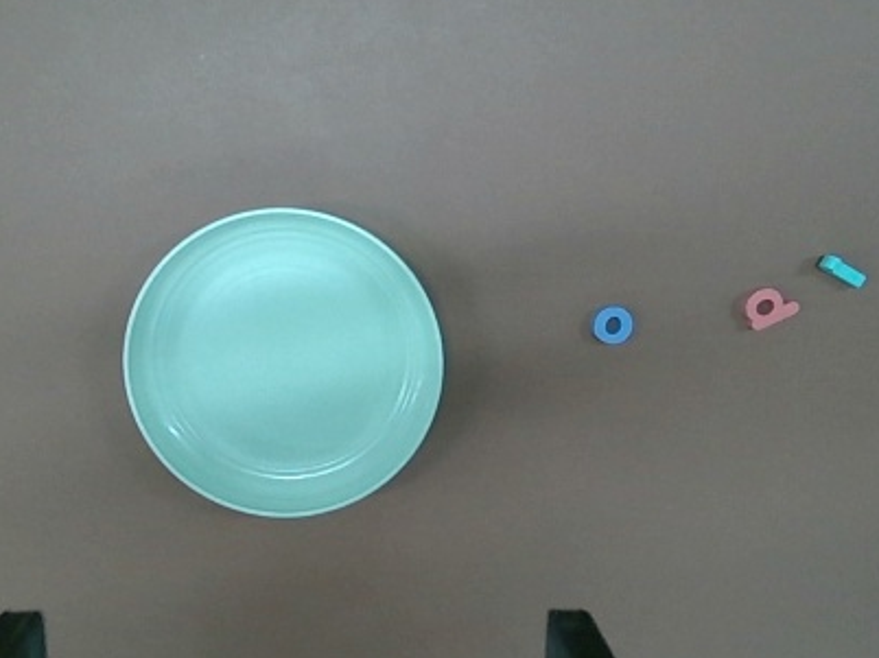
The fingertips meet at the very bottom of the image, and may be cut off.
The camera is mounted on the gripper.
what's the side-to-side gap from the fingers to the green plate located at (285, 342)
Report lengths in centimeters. Left by 3.3 cm
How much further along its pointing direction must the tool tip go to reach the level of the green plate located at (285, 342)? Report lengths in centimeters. 38.1 cm
